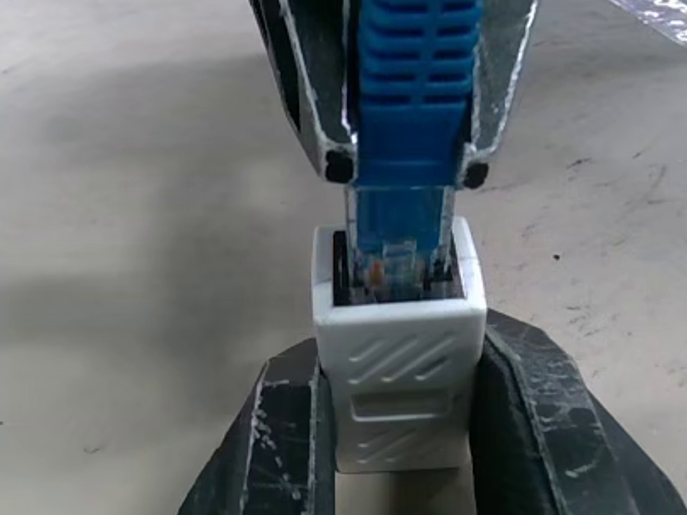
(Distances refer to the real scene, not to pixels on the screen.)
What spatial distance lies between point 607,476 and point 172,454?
0.199ft

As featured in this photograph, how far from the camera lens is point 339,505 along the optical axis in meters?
0.089

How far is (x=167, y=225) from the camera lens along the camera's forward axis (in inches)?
5.37

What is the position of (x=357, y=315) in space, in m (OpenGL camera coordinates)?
(0.002, -0.007, -0.078)

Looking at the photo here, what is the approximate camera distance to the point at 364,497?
0.297 feet

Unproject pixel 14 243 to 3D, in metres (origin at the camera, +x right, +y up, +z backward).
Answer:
(-0.066, 0.003, -0.133)

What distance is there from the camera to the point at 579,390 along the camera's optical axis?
7.2 centimetres

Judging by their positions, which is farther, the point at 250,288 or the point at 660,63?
the point at 660,63

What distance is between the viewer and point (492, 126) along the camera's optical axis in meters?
0.070

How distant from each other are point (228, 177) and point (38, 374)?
0.061m

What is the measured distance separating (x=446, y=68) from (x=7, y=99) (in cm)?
15.4

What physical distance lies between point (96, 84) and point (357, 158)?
136 millimetres

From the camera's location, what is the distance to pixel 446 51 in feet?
0.216

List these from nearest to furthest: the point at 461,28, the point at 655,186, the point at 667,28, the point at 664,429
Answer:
the point at 461,28, the point at 664,429, the point at 655,186, the point at 667,28

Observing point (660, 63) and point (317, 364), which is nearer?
point (317, 364)

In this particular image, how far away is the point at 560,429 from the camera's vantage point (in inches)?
2.62

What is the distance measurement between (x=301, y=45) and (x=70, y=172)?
0.324 feet

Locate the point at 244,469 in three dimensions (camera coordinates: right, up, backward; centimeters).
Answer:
(-1.0, -2.1, -6.5)

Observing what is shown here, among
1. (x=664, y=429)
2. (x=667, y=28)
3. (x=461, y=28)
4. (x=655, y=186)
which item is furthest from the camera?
(x=667, y=28)

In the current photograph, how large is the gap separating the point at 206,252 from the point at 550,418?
80mm

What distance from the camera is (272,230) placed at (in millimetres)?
135

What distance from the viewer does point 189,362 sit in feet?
0.355

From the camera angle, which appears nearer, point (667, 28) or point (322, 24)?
point (322, 24)
